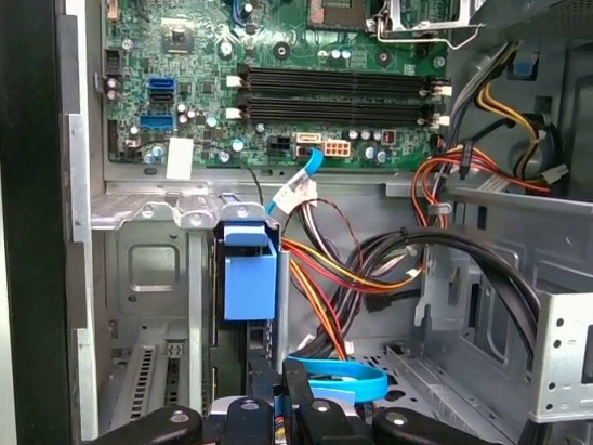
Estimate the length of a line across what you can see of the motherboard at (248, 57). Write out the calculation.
Physical size ≈ 24.4 cm
Opposite edges: (104, 57), (445, 57)
Apparent size = 445 - 104 = 341 px
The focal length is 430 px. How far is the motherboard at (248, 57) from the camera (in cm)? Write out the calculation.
Distance from the camera = focal length × physical size / apparent size = 430 × 24.4 / 341 = 30.8 cm
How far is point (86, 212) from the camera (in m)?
0.151
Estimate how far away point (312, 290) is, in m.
0.266
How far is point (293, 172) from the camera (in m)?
0.322
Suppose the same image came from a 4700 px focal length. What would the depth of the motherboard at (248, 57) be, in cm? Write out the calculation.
Distance from the camera = focal length × physical size / apparent size = 4700 × 24.4 / 341 = 336.3 cm
